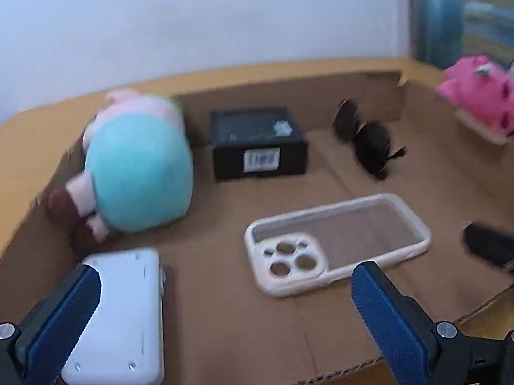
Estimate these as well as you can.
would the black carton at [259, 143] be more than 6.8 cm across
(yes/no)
yes
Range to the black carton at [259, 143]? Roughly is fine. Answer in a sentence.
The depth of the black carton at [259, 143] is 30 cm.
